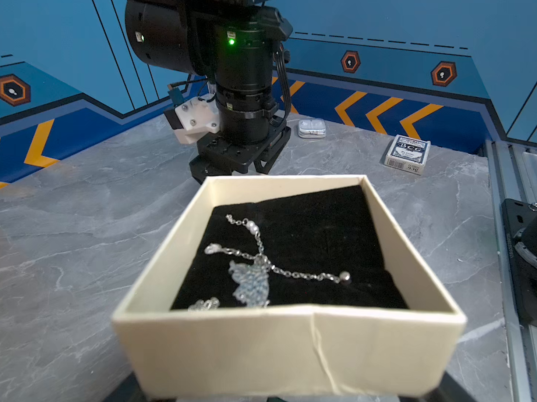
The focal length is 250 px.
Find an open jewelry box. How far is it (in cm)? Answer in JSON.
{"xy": [288, 346], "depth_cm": 5.9}
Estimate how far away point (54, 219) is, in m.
0.352
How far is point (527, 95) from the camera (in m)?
0.463
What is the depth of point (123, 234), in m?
0.333
